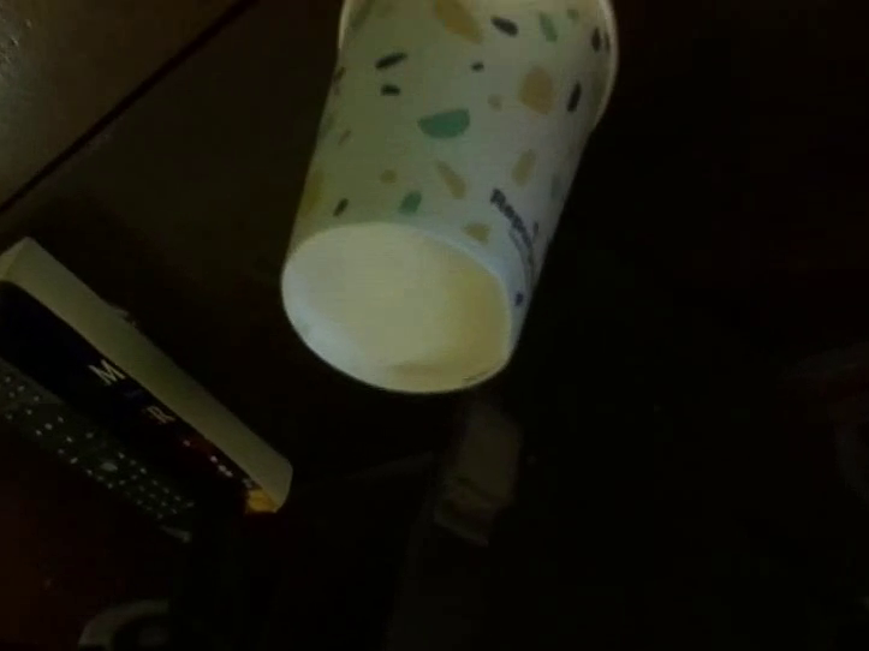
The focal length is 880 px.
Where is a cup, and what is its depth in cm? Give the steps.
Location: (470, 85)
Edges: (315, 152), (562, 209)
Span in pixels = sqrt((562 - 315)^2 + (209 - 152)^2) = 253 px
Physical span: about 6.6 cm
Distance = focal length * physical span / span in pixels = 880 * 6.6 / 253 = 23.0 cm
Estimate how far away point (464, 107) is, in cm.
21.4
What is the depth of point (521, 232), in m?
0.212
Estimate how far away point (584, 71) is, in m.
0.242
